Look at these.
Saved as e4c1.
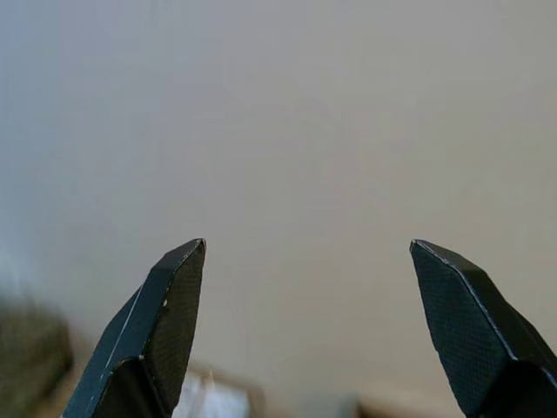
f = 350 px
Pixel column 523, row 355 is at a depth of 6.4 cm.
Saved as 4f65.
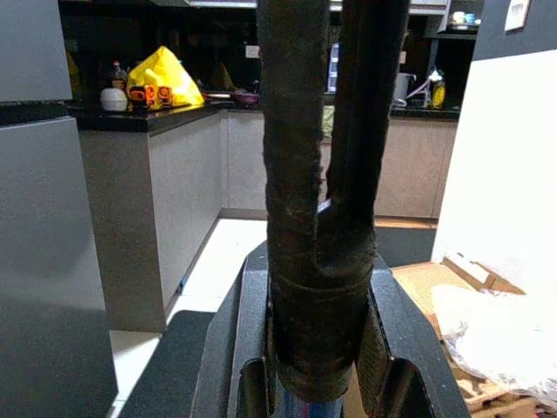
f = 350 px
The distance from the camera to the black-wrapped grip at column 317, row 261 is 6.4 cm.
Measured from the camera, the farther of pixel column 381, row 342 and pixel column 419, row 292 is pixel column 419, row 292.
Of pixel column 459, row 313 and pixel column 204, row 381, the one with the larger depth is pixel column 459, row 313.
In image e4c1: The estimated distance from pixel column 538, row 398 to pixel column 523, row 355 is 0.8 cm.
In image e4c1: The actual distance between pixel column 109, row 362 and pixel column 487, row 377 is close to 7.3 cm.
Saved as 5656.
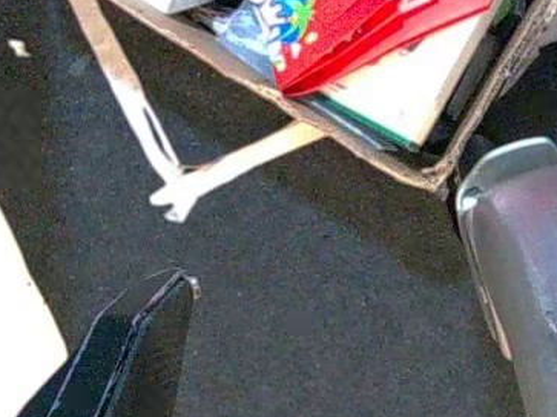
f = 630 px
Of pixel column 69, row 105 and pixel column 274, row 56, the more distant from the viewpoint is pixel column 69, row 105.
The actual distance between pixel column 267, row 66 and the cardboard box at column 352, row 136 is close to 8.9 cm.
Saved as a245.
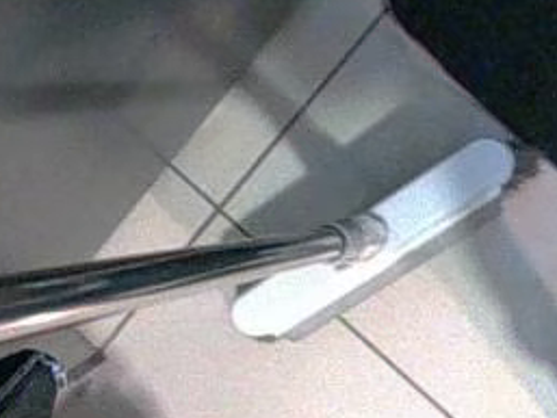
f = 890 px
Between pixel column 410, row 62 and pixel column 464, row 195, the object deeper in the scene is pixel column 410, row 62.
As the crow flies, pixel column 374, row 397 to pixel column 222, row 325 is 13.0 cm.
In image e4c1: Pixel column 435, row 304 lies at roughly 9.5 cm from the camera.
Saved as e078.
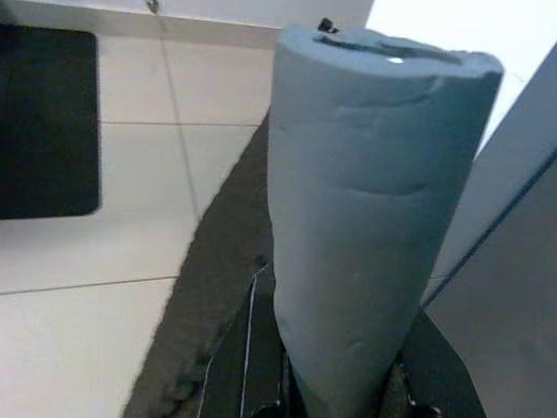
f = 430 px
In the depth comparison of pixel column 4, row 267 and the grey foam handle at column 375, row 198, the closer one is the grey foam handle at column 375, row 198.
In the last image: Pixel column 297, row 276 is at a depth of 5.8 cm.
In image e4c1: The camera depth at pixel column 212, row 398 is 66.6 cm.
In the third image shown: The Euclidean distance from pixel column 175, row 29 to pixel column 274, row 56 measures 7.4 cm.
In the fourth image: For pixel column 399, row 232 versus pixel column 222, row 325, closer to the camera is pixel column 399, row 232.
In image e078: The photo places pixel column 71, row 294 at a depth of 89.1 cm.
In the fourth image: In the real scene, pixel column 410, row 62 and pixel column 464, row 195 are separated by 13.1 cm, point to point.
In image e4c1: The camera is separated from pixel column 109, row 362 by 6.3 cm.
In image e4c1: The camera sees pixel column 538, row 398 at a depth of 6.4 cm.
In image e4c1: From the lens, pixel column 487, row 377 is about 7.1 cm away.
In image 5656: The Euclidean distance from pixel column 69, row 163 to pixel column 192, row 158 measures 13.4 cm.
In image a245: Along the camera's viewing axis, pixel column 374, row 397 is 65.7 cm out.
